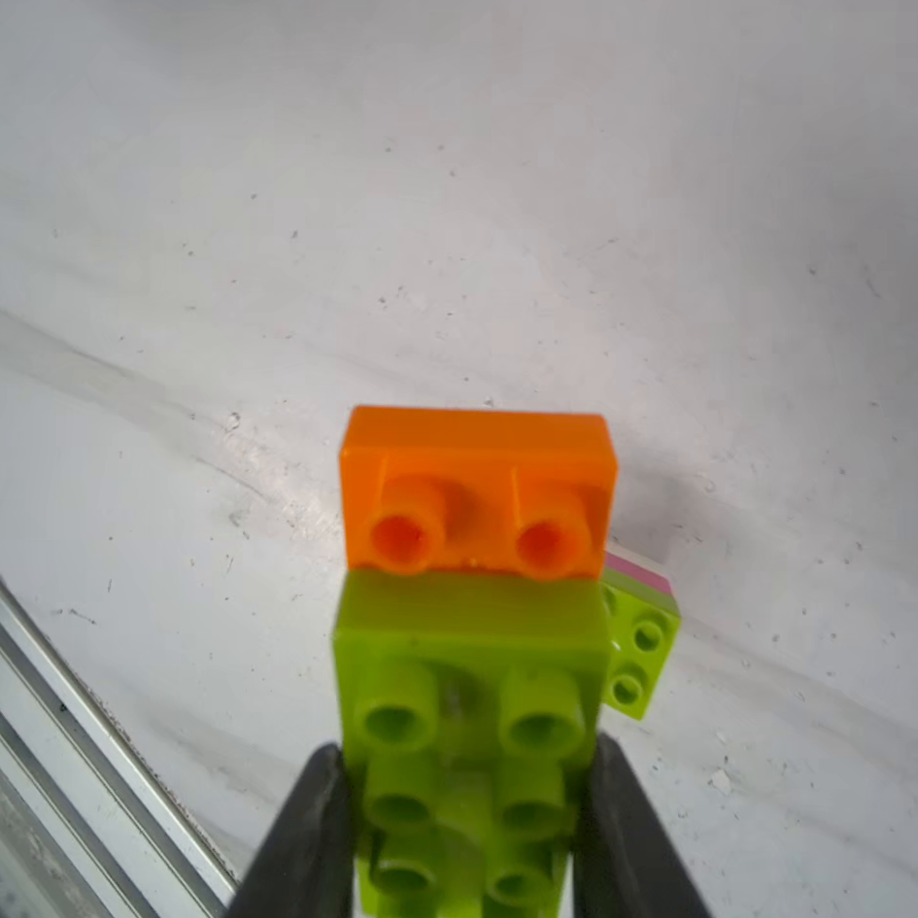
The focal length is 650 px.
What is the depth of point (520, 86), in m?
0.250
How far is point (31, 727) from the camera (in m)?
0.304
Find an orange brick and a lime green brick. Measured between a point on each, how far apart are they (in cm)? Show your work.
Orange brick: pixel (478, 471), depth ~ 7.9 cm
Lime green brick: pixel (467, 683), depth ~ 8.0 cm
Difference across the image ~ 2.4 cm
Depth difference = 8.0 - 7.9 = 0.1 cm
Straight-line distance = sqrt(difference across the image**2 + depth difference**2) = sqrt(2.4**2 + 0.1**2) = 2.4 cm
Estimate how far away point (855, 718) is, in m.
0.228
